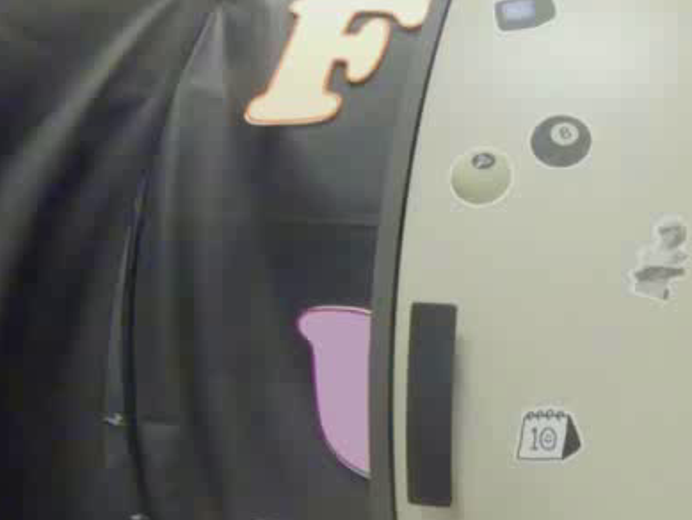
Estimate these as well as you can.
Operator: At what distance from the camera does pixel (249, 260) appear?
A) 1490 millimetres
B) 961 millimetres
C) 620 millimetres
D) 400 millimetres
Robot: B
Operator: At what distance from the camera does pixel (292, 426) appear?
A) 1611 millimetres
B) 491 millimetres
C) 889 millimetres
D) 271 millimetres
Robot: C
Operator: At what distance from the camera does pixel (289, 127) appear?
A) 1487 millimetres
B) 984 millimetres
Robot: B
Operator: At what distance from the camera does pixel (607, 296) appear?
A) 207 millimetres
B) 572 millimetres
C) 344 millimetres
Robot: C
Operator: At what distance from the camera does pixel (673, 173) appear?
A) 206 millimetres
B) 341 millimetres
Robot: B
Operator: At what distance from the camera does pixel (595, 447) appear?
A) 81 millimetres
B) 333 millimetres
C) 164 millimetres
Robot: B
